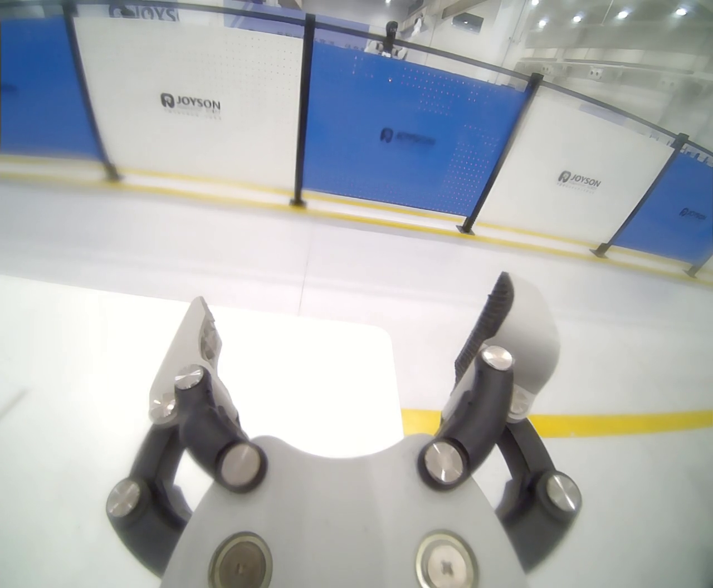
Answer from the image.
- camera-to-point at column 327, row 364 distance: 0.43 m
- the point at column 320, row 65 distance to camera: 1.59 m
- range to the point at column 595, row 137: 1.87 m
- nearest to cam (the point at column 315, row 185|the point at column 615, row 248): The point at column 315, row 185
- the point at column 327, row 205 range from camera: 2.10 m
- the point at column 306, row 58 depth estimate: 1.57 m
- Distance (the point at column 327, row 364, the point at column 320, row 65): 1.87 m
